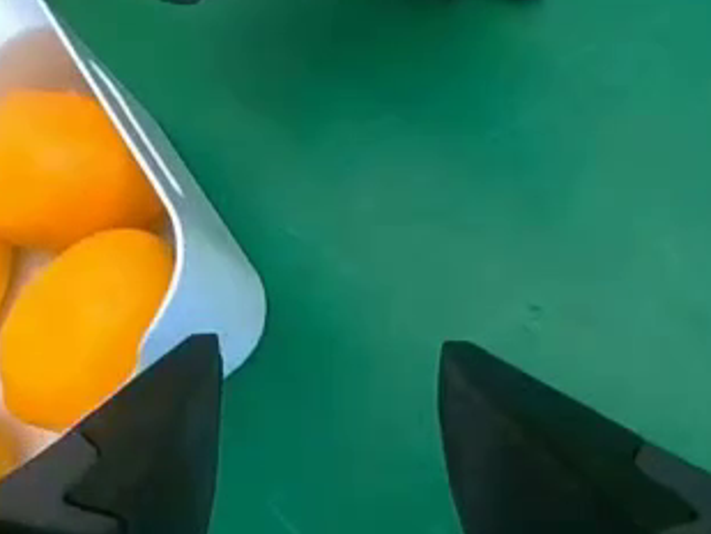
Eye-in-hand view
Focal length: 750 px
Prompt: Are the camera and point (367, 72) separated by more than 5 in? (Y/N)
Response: Y

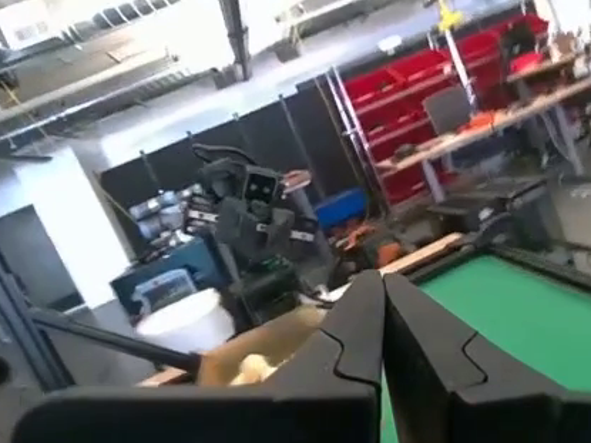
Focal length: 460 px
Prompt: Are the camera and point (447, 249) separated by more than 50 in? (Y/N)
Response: N

